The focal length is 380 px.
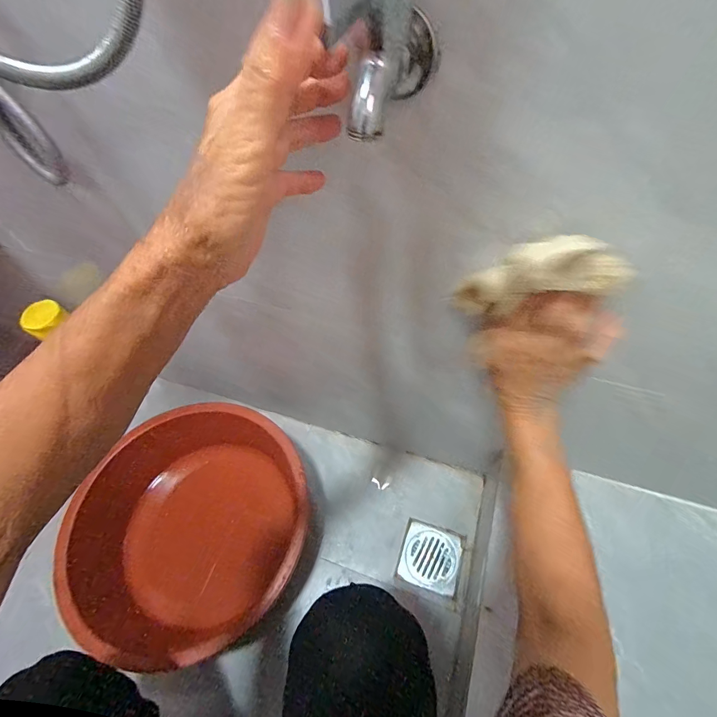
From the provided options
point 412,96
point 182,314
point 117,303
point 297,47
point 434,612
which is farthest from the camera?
point 434,612

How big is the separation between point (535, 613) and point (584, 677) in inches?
1.75

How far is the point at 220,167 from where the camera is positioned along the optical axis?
15.6 cm

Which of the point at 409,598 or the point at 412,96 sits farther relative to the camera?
the point at 409,598

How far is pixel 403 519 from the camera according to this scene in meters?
0.708

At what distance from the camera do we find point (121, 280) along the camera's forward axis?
174 millimetres

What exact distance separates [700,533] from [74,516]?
0.949 m

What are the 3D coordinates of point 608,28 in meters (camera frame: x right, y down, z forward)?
(0.129, -0.171, 0.199)

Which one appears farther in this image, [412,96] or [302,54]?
[412,96]

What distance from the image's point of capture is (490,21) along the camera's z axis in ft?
0.672

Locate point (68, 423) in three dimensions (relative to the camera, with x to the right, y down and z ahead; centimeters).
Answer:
(-14.3, 3.2, 18.9)

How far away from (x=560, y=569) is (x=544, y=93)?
33.3cm

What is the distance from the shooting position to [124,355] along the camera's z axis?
19.0 cm

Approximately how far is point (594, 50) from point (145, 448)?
2.555 feet

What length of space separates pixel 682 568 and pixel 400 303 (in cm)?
53.6

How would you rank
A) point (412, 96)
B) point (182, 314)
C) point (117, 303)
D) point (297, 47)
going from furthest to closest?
point (412, 96)
point (182, 314)
point (117, 303)
point (297, 47)

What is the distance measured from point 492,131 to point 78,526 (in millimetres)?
788

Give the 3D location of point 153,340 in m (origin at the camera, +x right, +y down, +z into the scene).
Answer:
(-0.104, -0.009, 0.194)

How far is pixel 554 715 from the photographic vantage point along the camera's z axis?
227 mm

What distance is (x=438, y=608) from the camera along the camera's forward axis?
2.054 feet

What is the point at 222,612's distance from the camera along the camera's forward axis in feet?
2.062

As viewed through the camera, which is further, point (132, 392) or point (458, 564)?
point (458, 564)

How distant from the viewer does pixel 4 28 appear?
31.0 centimetres
